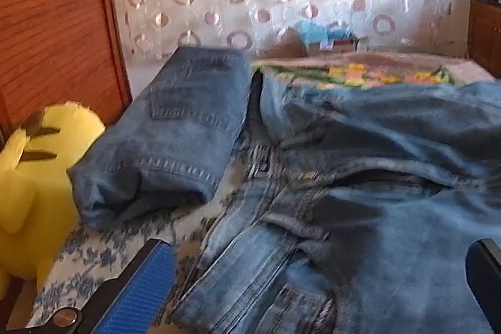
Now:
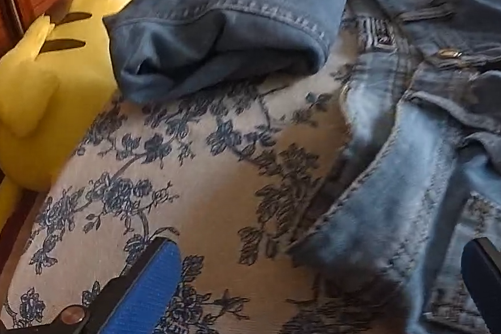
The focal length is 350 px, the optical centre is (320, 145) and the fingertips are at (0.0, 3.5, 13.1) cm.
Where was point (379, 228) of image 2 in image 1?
[213, 306]
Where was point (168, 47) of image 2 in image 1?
[109, 192]
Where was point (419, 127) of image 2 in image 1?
[260, 243]
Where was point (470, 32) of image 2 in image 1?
[334, 150]
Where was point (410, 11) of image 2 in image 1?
[288, 138]
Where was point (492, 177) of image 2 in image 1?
[311, 272]
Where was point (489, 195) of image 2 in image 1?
[300, 285]
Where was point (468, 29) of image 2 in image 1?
[333, 148]
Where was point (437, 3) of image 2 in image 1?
[310, 127]
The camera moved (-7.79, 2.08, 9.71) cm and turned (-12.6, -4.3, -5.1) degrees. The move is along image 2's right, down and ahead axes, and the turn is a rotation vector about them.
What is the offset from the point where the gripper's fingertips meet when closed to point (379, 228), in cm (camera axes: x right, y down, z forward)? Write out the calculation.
Match in image 1: (213, 306)
Lens distortion: too large to triangulate
Estimated depth ≈ 11.8 cm
Right of the camera ≈ 2.1 cm
Down from the camera ≈ 2.9 cm
Offset = (right, down, depth) − fingertips = (2.1, 2.9, 11.8) − (0.0, 3.5, 13.1) = (2.1, -0.6, -1.3) cm
Between the fingers? maybe
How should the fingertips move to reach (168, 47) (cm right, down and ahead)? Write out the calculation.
Match in image 1: (109, 192)
Lens distortion: too large to triangulate
Estimated depth ≈ 18.1 cm
Right of the camera ≈ -8.6 cm
Down from the camera ≈ -5.6 cm
Offset = (right, down, depth) − fingertips = (-8.6, -5.6, 18.1) − (0.0, 3.5, 13.1) = (-8.6, -9.1, 5.0) cm
Between the fingers? no
